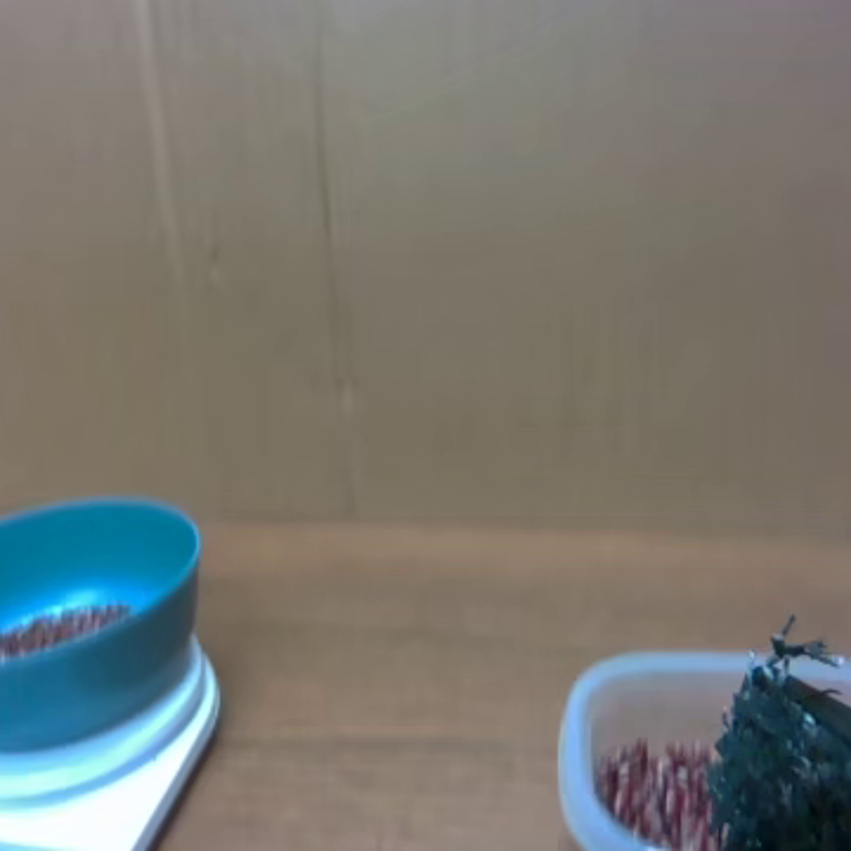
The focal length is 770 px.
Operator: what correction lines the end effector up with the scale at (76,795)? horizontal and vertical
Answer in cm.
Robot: left: 13.2, down: 22.9
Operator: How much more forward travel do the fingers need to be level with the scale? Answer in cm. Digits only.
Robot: 17.4
